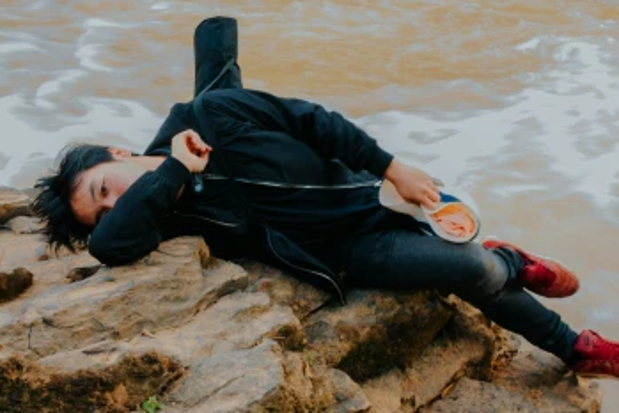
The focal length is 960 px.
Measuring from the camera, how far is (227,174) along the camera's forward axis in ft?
10.2

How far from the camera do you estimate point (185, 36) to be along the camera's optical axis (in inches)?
262

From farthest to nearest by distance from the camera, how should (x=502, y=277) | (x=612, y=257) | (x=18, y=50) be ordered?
(x=18, y=50)
(x=612, y=257)
(x=502, y=277)

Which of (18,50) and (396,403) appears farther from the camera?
(18,50)

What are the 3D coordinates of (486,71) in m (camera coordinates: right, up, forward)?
(1.14, 0.87, 6.12)

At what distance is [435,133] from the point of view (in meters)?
5.34

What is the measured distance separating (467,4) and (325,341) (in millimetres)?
4872

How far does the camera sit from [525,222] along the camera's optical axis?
14.7ft

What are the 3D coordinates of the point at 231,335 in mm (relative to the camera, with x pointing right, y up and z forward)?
(-217, -357, 2692)

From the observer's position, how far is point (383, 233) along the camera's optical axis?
3.20 meters

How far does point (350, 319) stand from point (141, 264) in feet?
2.24

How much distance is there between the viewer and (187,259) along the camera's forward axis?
2959 mm

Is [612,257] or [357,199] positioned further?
[612,257]

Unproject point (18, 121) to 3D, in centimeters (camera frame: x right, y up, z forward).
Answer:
(-166, 49, 546)

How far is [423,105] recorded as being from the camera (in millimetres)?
5674

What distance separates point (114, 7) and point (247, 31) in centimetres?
119

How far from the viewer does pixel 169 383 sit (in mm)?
2484

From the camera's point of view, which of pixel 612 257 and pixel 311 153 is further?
pixel 612 257

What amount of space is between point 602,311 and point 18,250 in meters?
2.26

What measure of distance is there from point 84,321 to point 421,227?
1178mm

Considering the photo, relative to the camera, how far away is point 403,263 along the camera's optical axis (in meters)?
3.10

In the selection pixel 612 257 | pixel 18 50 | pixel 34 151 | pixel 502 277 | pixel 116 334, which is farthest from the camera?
pixel 18 50

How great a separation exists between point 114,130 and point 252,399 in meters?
3.27
